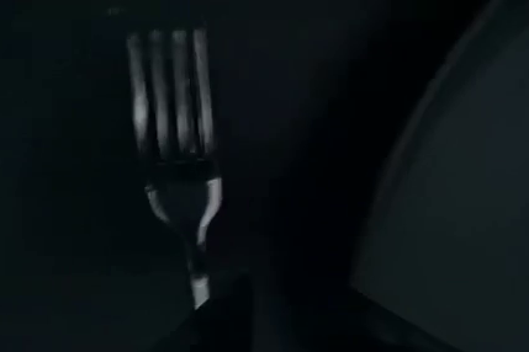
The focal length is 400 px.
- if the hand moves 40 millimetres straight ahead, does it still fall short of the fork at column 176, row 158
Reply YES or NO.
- NO
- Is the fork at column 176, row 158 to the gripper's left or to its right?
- left
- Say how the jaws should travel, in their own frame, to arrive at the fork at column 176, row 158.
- left by 31 millimetres, up by 35 millimetres, forward by 16 millimetres
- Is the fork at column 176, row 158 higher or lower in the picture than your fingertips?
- higher
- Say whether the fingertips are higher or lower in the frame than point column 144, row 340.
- higher
